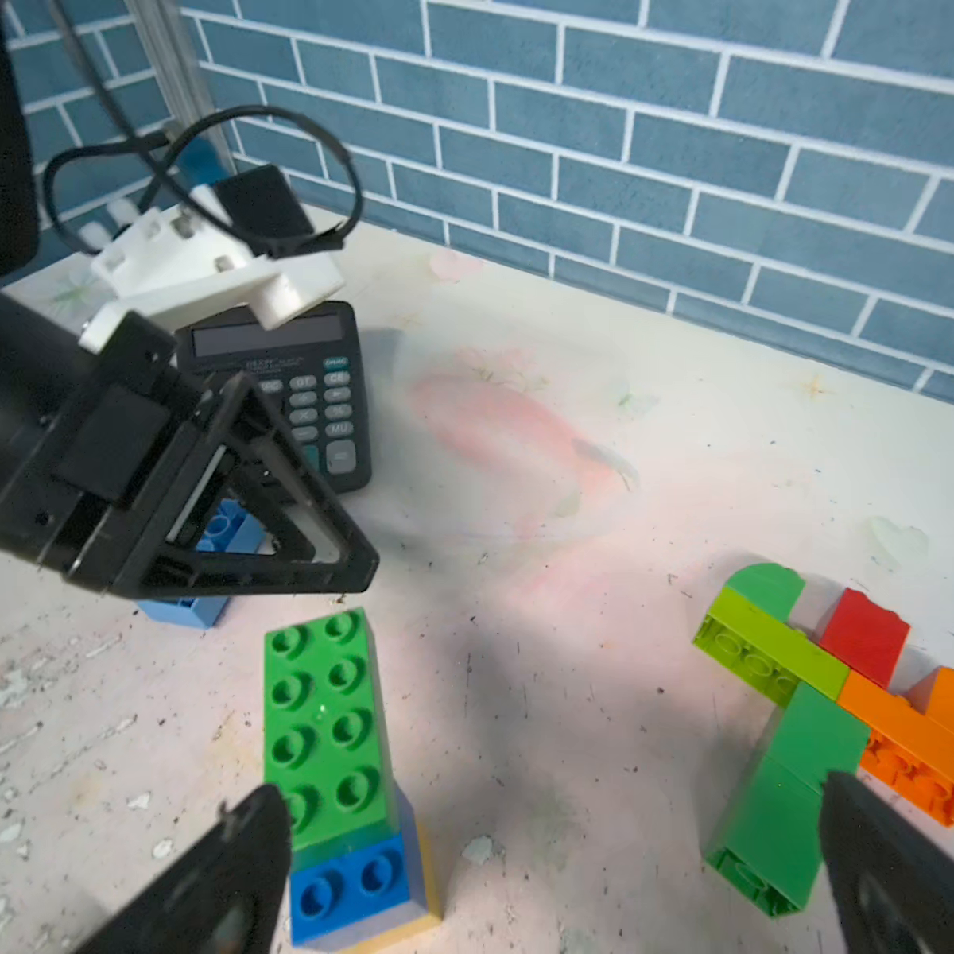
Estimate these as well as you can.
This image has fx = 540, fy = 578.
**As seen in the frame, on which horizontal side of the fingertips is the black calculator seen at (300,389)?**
Left

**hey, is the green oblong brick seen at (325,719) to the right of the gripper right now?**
No

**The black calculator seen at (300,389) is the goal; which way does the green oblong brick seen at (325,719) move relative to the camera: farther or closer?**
Farther

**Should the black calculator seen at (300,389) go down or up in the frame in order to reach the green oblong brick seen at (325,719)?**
Down

